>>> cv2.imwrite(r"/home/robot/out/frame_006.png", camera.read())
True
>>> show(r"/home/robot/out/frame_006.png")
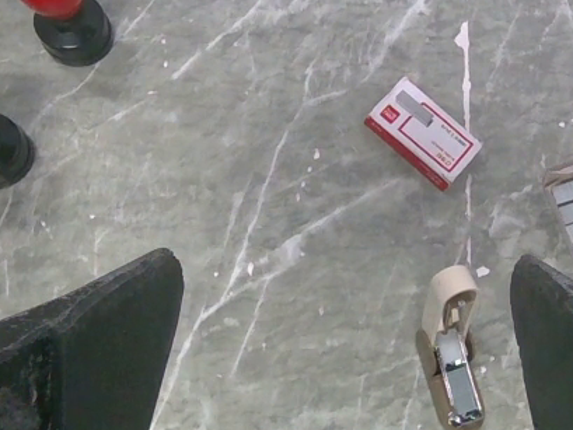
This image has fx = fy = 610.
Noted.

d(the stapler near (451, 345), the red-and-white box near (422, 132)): 13.2 cm
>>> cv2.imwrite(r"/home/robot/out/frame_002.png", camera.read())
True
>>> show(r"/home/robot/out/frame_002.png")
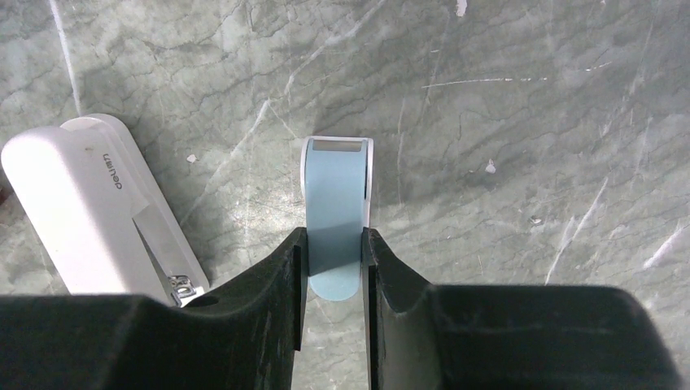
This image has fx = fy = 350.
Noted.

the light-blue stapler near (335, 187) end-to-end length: 6.7 cm
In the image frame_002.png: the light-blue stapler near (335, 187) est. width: 2.4 cm
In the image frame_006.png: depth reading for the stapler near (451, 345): 34.9 cm
